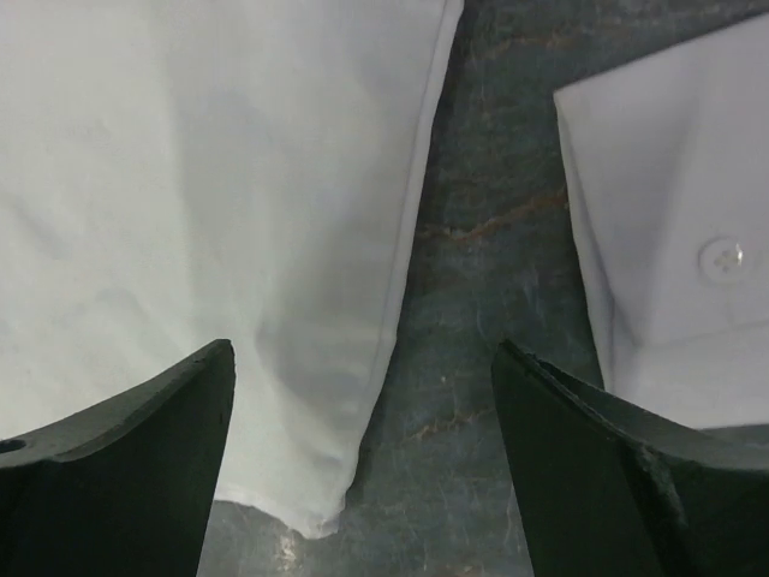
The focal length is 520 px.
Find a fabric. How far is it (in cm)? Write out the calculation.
Pixel: (722, 132)
Endpoints: (718, 33), (718, 426)
Size in pixels = 426 - 33 = 393 px
Physical size ≈ 10.2 cm
Depth = focal length × physical size / size in pixels = 520 × 10.2 / 393 = 13.5 cm
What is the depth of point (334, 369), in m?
0.165
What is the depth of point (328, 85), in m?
0.143
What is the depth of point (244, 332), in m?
0.168
